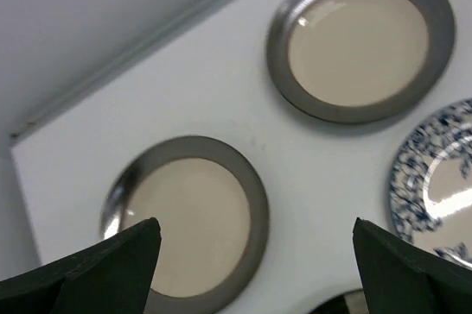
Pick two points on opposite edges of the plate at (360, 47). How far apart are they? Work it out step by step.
Actual size: about 21.6 cm
Opposite edges: (266, 50), (451, 50)
Apparent size = 451 - 266 = 185 px
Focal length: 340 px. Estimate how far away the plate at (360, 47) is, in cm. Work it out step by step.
Distance = focal length * actual size / apparent size = 340 * 21.6 / 185 = 39.7 cm
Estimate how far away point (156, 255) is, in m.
0.146
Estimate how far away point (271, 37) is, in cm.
43.7
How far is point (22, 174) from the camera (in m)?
0.520
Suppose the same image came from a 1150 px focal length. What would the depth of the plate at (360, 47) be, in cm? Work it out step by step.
Distance = focal length * actual size / apparent size = 1150 * 21.6 / 185 = 134.3 cm
